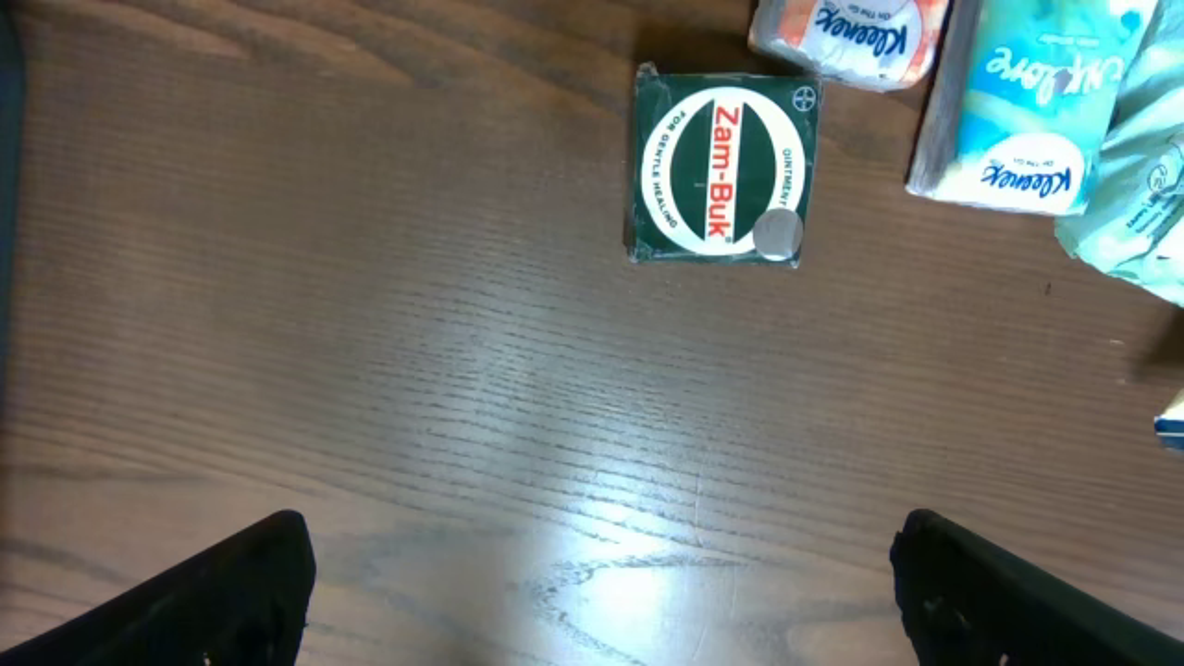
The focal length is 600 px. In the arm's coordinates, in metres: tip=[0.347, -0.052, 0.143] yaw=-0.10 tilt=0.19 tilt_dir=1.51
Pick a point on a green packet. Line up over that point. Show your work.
Green packet: pixel (726, 139)
Going straight down, the gripper lands at: (598, 320)
Offset right in the picture: about 0.041 m
Offset up in the picture: about 0.068 m
Picture right, in the arm's axes = (cos(yaw), sin(yaw)) = (cos(-0.10), sin(-0.10)) = (0.995, -0.100)
Picture up, in the arm's axes = (-sin(yaw), cos(yaw)) = (0.100, 0.995)
Move = offset right * picture right + offset up * picture up = 0.041 * (0.995, -0.100) + 0.068 * (0.100, 0.995) = (0.048, 0.064) m
New position = tip + move = (0.347, -0.052) + (0.048, 0.064) = (0.395, 0.012) m
Distance to move = sqrt(0.048^2 + 0.064^2) = 0.080 m
Already lined up (within 0.02 m)? 0.080 >= 0.02, so no
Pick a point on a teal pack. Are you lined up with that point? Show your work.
Teal pack: pixel (1123, 237)
Going straight down, the gripper lands at: (598, 320)
Offset right in the picture: about 0.176 m
Offset up in the picture: about 0.039 m
Picture right, in the arm's axes = (cos(yaw), sin(yaw)) = (cos(-0.10), sin(-0.10)) = (0.995, -0.100)
Picture up, in the arm's axes = (-sin(yaw), cos(yaw)) = (0.100, 0.995)
Move = offset right * picture right + offset up * picture up = 0.176 * (0.995, -0.100) + 0.039 * (0.100, 0.995) = (0.179, 0.021) m
New position = tip + move = (0.347, -0.052) + (0.179, 0.021) = (0.526, -0.031) m
Distance to move = sqrt(0.179^2 + 0.021^2) = 0.180 m
Lined up (within 0.02 m)? 0.180 >= 0.02, so no
